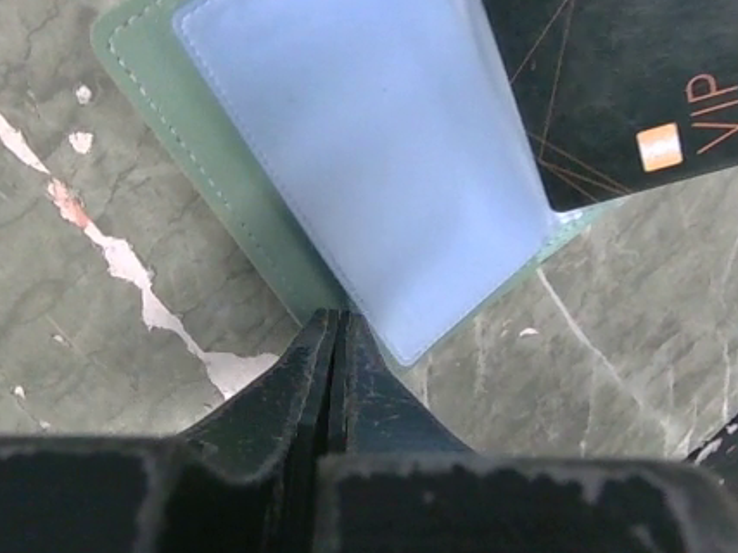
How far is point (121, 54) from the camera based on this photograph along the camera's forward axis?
121 millimetres

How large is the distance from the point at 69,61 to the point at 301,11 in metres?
0.044

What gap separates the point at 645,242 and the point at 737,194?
0.035 m

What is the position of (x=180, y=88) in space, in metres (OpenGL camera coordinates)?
(-0.036, 0.036, -0.127)

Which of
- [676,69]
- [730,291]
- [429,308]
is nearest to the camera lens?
[676,69]

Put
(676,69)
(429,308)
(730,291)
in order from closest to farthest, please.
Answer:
(676,69) → (429,308) → (730,291)

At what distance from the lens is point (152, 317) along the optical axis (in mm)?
142

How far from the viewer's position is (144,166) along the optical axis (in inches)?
5.14

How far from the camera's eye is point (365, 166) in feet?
0.471

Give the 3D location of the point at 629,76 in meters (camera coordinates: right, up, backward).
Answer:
(0.055, 0.042, -0.141)

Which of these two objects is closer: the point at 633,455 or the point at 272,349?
the point at 272,349

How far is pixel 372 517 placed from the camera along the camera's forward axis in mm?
32

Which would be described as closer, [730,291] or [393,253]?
[393,253]

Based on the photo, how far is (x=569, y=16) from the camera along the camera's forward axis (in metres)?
0.139

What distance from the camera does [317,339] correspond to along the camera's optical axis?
12.4 cm

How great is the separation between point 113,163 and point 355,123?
1.91 inches

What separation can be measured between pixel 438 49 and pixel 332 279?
2.16 inches

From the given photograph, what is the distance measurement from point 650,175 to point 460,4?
57mm

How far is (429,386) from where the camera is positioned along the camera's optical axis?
0.582 feet

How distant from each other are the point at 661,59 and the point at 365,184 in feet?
0.218

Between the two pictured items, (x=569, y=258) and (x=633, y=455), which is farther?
(x=633, y=455)

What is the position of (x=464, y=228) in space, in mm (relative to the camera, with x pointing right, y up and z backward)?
(22, 11, -158)

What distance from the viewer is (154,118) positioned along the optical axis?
0.128 meters
